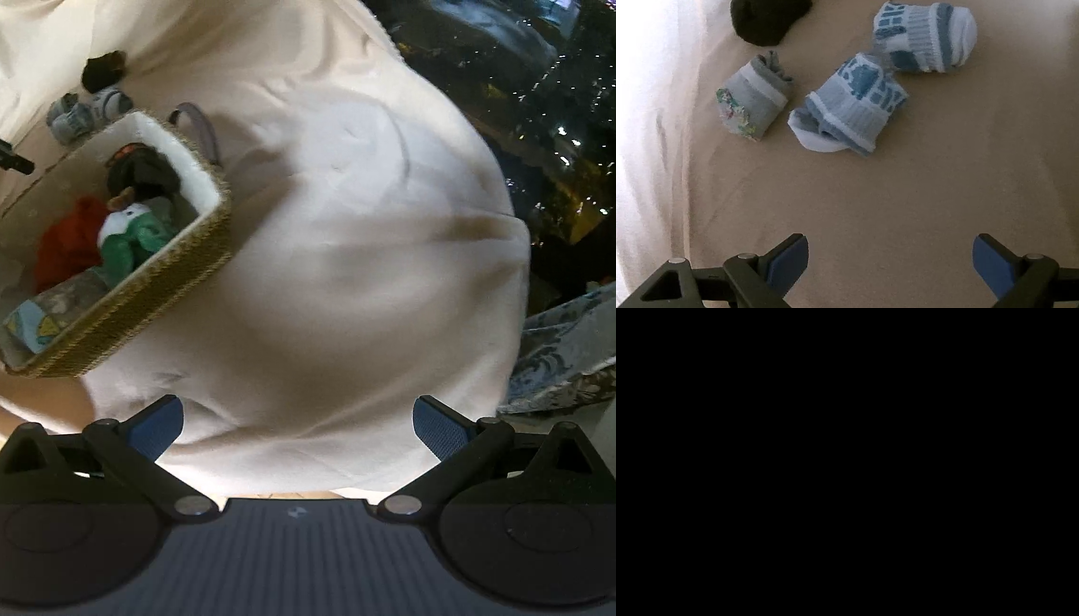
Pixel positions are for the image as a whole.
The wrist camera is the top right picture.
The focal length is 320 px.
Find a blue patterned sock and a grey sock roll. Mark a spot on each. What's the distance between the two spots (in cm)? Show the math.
Blue patterned sock: pixel (852, 108), depth ≈ 19.5 cm
Grey sock roll: pixel (755, 104), depth ≈ 21.6 cm
Gap across the image ≈ 7.7 cm
Depth gap = 21.6 - 19.5 = 2.1 cm
Distance = sqrt(gap across the image^2 + depth gap^2) = sqrt(7.7^2 + 2.1^2) = 8.0 cm
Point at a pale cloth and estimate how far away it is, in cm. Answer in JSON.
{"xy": [933, 164], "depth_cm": 21.8}
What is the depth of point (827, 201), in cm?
22.2
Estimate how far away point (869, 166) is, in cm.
22.4
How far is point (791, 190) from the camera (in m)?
0.23
